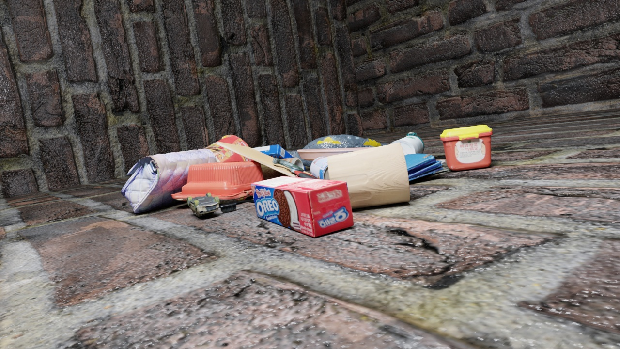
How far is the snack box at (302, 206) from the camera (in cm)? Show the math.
Opposite edges: (254, 202), (351, 209)
Physical size ~ 13.2 cm
Apparent size = sqrt((351 - 254)**2 + (209 - 202)**2) = 97 px
Focal length ~ 440 px
Distance = focal length * physical size / apparent size = 440 * 13.2 / 97 = 59.9 cm
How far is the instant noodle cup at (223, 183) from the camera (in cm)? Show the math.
Opposite edges: (171, 195), (260, 165)
Physical size ~ 19.7 cm
Apparent size = sqrt((260 - 171)**2 + (195 - 165)**2) = 94 px
Distance = focal length * physical size / apparent size = 440 * 19.7 / 94 = 92.2 cm
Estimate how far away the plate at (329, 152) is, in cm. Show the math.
Opposite edges: (297, 149), (369, 147)
Physical size ~ 17.8 cm
Apparent size = sqrt((369 - 297)**2 + (149 - 147)**2) = 72 px
Distance = focal length * physical size / apparent size = 440 * 17.8 / 72 = 108.8 cm
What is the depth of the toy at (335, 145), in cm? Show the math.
Opposite edges: (303, 164), (379, 142)
Physical size ~ 23.3 cm
Apparent size = sqrt((379 - 303)**2 + (164 - 142)**2) = 79 px
Distance = focal length * physical size / apparent size = 440 * 23.3 / 79 = 129.8 cm
